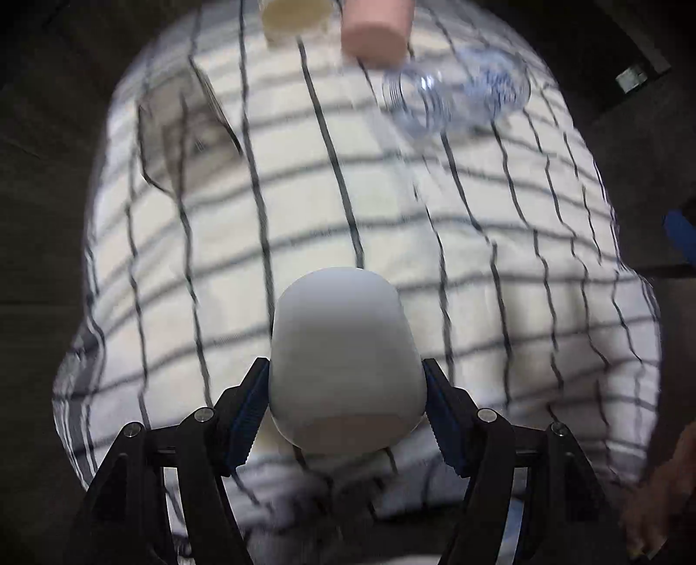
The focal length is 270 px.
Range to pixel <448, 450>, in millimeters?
71mm
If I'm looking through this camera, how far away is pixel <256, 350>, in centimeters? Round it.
17cm
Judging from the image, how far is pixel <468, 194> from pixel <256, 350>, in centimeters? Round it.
20cm
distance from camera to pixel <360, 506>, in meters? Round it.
0.18m
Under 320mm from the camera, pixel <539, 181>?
Yes
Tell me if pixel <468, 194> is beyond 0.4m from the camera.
No
